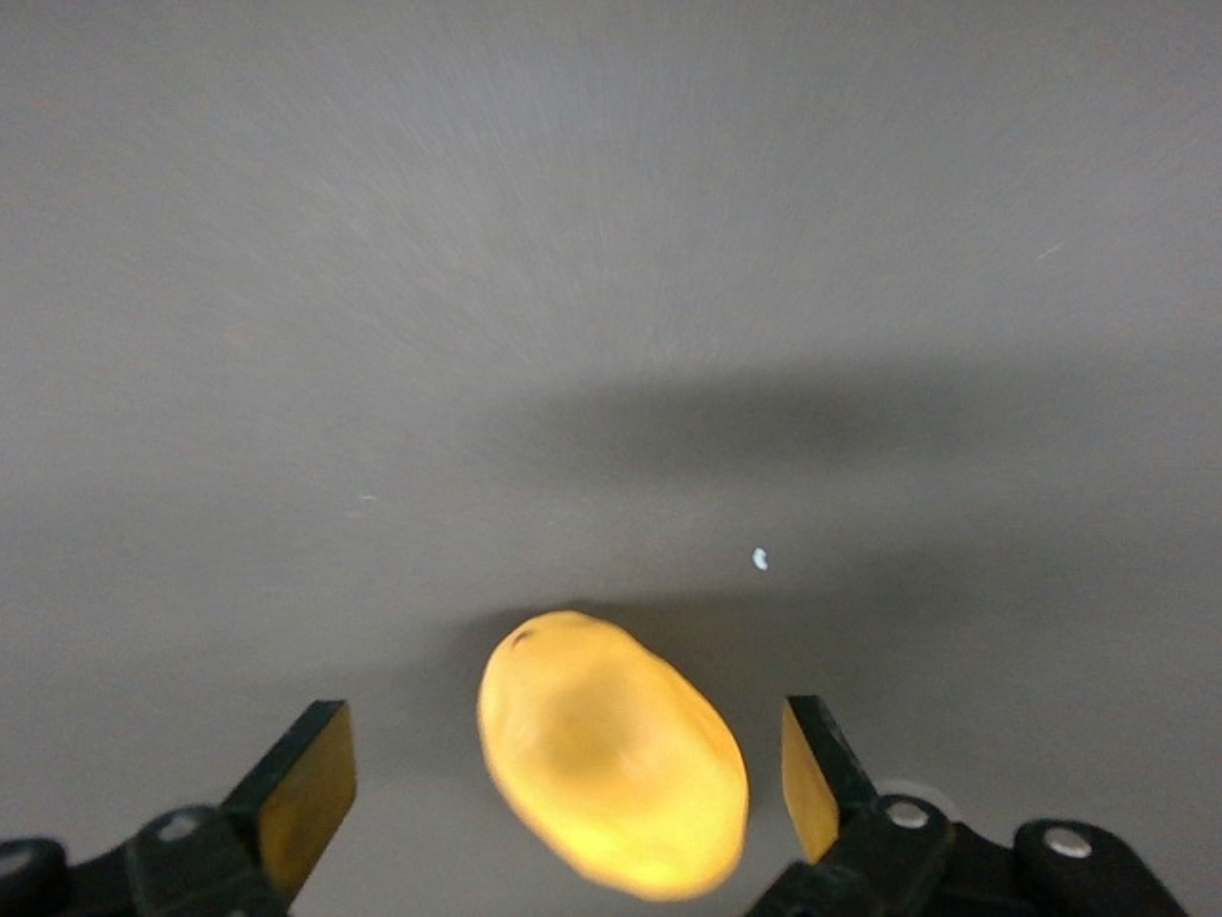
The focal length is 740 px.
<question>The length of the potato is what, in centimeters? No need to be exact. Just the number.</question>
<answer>9</answer>
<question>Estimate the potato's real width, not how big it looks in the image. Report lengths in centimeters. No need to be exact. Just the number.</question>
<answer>6</answer>
